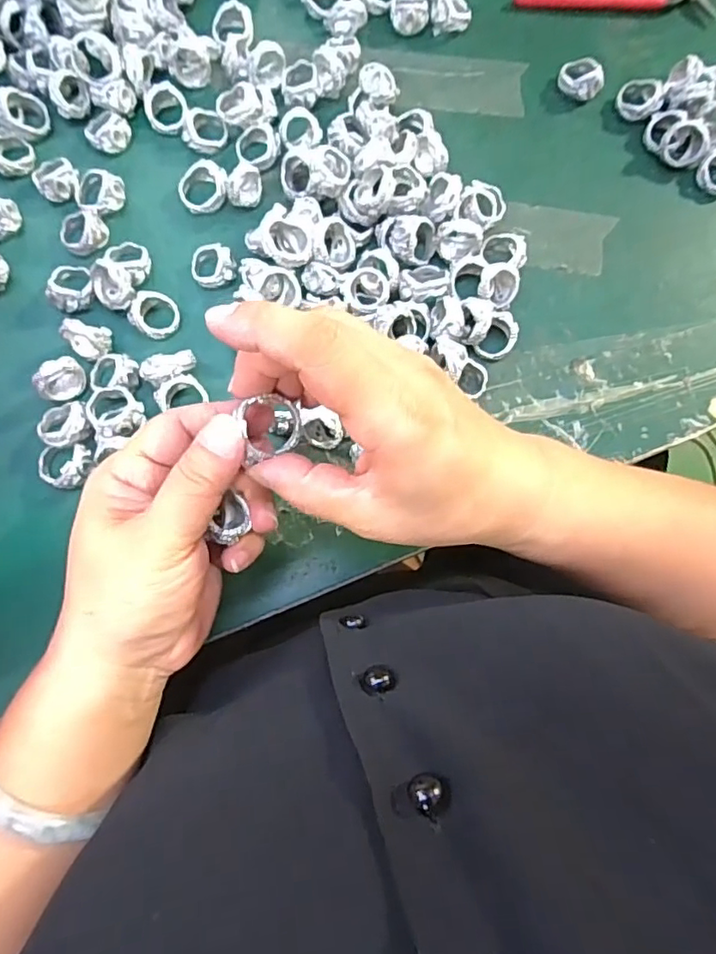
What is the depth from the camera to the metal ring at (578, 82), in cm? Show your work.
Edge pixels: (556, 80), (604, 80)
Real span parallel to the image plane ≈ 3.1 cm
Span in pixels = 604 - 556 = 48 px
Focal length ≈ 570 px
Distance = focal length * real span / span in pixels = 570 * 3.1 / 48 = 36.8 cm
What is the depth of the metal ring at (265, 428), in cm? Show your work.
Edge pixels: (263, 395), (277, 456)
Real span parallel to the image plane ≈ 2.5 cm
Span in pixels = sqrt((277 - 263)^2 + (456 - 395)^2) = 63 px
Distance = focal length * real span / span in pixels = 570 * 2.5 / 63 = 22.6 cm
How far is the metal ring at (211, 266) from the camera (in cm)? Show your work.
Edge pixels: (191, 266), (237, 266)
Real span parallel to the image plane ≈ 2.7 cm
Span in pixels = 237 - 191 = 46 px
Distance = focal length * real span / span in pixels = 570 * 2.7 / 46 = 33.5 cm
